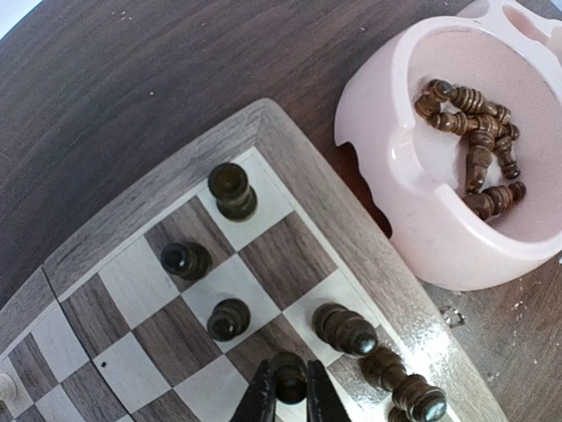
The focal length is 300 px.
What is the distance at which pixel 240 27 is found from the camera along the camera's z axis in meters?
0.17

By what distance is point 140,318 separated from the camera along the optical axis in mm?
112

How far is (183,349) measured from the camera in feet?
0.36

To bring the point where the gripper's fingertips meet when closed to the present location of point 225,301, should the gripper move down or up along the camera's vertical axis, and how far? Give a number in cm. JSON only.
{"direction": "up", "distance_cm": 2.1}

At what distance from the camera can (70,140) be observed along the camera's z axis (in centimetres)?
15.1

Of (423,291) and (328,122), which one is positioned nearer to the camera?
(423,291)

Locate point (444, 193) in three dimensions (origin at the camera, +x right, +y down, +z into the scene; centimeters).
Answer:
(5.9, -1.0, 10.2)

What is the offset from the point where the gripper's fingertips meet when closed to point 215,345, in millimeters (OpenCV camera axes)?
(-32, -1, 19)

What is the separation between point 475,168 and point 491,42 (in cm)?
8.0

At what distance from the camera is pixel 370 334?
0.08 metres

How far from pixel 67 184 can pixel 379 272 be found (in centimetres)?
18.3

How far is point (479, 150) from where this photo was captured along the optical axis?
0.14m

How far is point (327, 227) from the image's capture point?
4.88 inches

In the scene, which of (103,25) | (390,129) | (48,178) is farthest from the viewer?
(103,25)

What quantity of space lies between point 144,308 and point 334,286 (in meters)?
0.08

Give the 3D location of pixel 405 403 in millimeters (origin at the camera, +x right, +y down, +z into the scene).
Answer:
(36, 57, 76)

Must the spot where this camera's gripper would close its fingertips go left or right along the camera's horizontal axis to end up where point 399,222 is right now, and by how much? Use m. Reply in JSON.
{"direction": "right", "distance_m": 0.048}

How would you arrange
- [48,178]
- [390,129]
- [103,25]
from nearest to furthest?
[390,129] < [48,178] < [103,25]

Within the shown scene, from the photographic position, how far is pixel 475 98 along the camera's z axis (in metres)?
0.15

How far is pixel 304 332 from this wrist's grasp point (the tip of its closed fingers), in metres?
0.02

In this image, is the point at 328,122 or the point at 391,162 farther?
the point at 328,122

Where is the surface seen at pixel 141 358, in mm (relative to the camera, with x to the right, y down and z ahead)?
(-64, 60, 109)

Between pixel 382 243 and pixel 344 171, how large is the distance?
4.8 cm

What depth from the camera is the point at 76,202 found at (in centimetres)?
14.4

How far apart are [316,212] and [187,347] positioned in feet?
0.26

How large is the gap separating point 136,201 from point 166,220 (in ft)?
0.06

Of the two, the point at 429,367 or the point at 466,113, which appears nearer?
the point at 429,367
